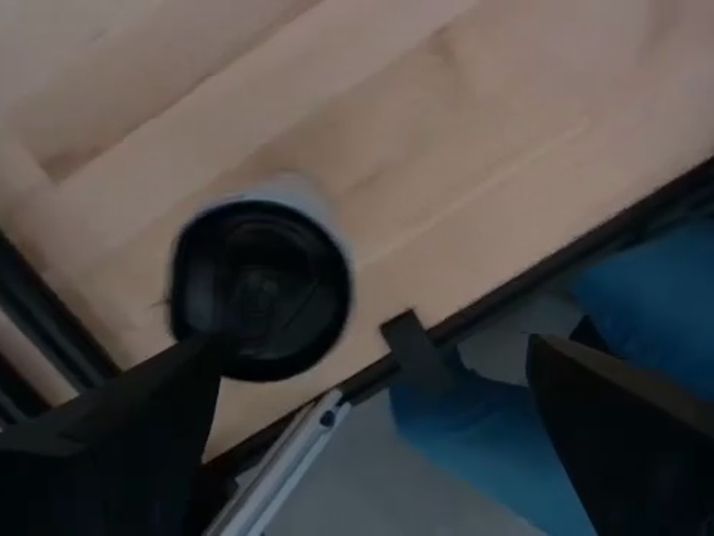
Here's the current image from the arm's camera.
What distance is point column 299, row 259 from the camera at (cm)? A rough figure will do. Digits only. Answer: 14
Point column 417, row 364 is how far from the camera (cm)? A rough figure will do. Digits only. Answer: 32
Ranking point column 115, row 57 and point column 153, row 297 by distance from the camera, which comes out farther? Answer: point column 153, row 297
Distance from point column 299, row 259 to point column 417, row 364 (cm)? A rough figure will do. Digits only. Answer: 20
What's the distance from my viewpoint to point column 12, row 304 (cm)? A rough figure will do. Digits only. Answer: 27
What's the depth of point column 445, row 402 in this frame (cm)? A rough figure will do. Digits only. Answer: 34
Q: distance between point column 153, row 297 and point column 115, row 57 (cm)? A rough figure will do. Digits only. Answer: 14
